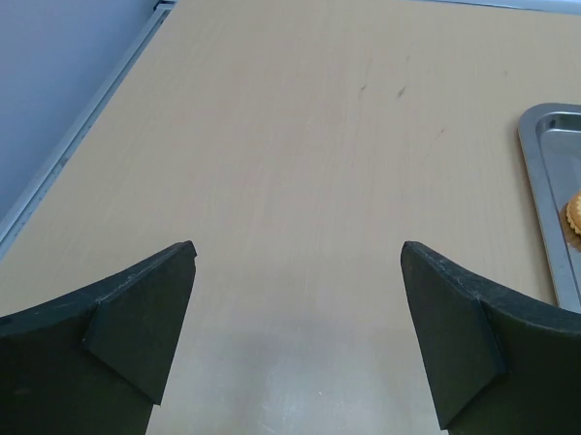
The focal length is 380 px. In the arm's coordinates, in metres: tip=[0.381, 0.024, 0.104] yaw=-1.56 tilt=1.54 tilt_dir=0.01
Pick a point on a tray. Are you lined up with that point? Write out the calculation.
Tray: at (569, 141)
Going straight down, the gripper lands at: (305, 327)
Offset right in the image ≈ 0.209 m
Offset up in the image ≈ 0.144 m
Image right, in the arm's axes = (cos(yaw), sin(yaw)) = (cos(-1.56), sin(-1.56)) = (0.011, -1.000)
Image up, in the arm's axes = (-sin(yaw), cos(yaw)) = (1.000, 0.011)
Move = offset right × image right + offset up × image up = 0.209 × (0.011, -1.000) + 0.144 × (1.000, 0.011) = (0.146, -0.207) m
Goal = tip + move = (0.381, 0.024) + (0.146, -0.207) = (0.527, -0.183) m
Length of the move = √(0.146² + (-0.207)²) = 0.253 m
Lined up (within 0.02 m)? 0.253 ≥ 0.02, so no
